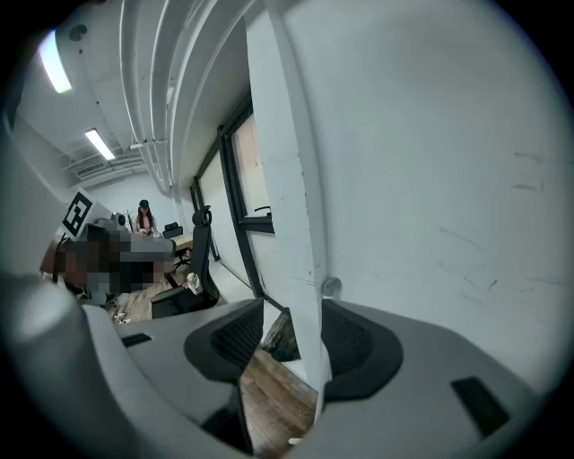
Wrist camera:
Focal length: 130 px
For this image, determine the depth of the spot at pixel (297, 321).
(A) 361mm
(B) 653mm
(C) 1183mm
(D) 199mm

A

For this image, determine the depth of the spot at pixel (220, 311).
(A) 68mm
(B) 116mm

A

For this image, determine the depth of the spot at pixel (173, 171).
(A) 1398mm
(B) 2018mm

B

For this image, determine the depth of the spot at pixel (310, 171).
(A) 139mm
(B) 357mm
(C) 223mm

C

For this image, determine the depth of the spot at pixel (167, 219).
(A) 13471mm
(B) 2925mm
(C) 6277mm
(D) 28909mm

B

For this image, determine the depth of the spot at pixel (355, 120).
(A) 162mm
(B) 106mm

A

